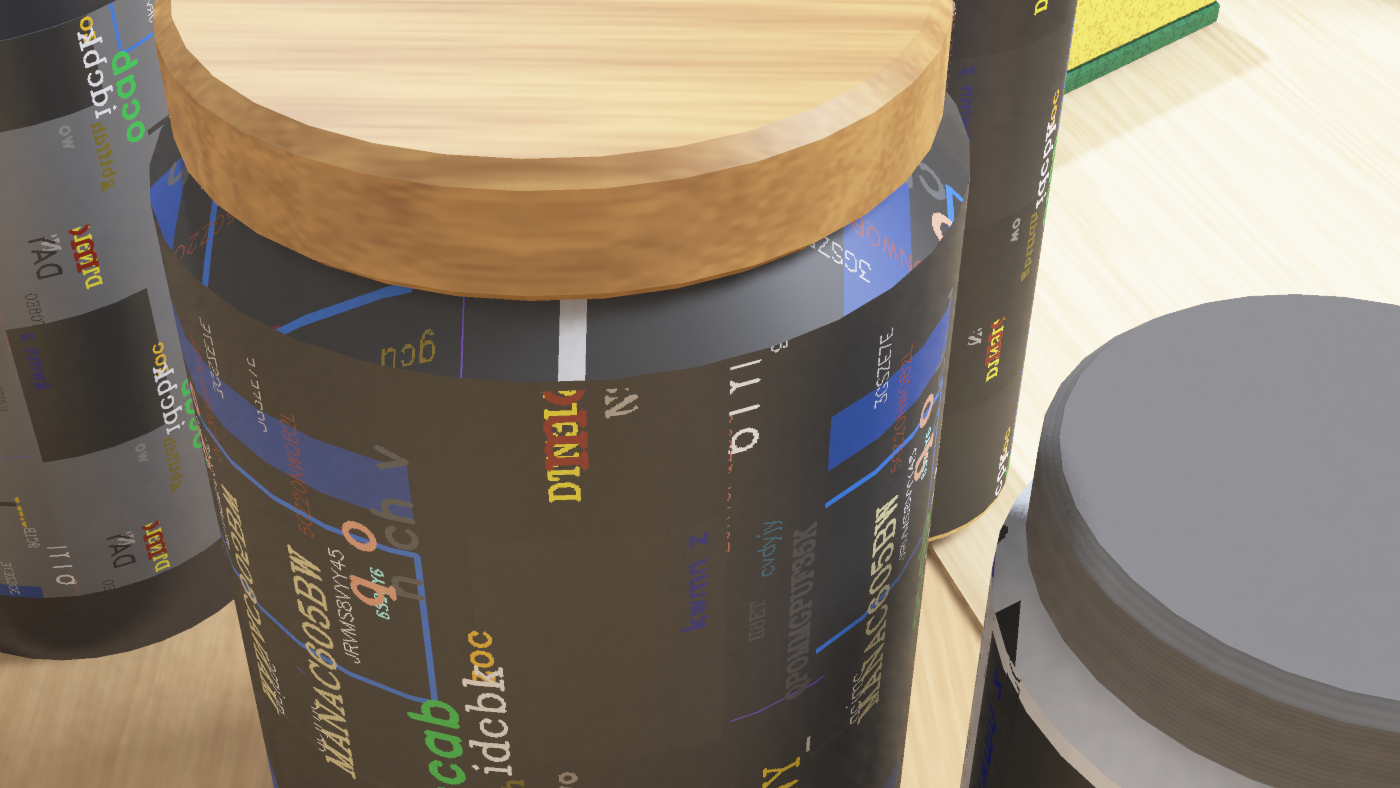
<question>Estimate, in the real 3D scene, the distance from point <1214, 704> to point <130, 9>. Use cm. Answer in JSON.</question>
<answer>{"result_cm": 17.6}</answer>
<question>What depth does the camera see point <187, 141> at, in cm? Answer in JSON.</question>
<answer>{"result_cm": 17.5}</answer>
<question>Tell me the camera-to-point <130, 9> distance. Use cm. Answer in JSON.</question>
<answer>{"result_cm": 25.7}</answer>
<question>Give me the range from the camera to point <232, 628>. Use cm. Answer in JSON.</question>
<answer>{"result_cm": 31.9}</answer>
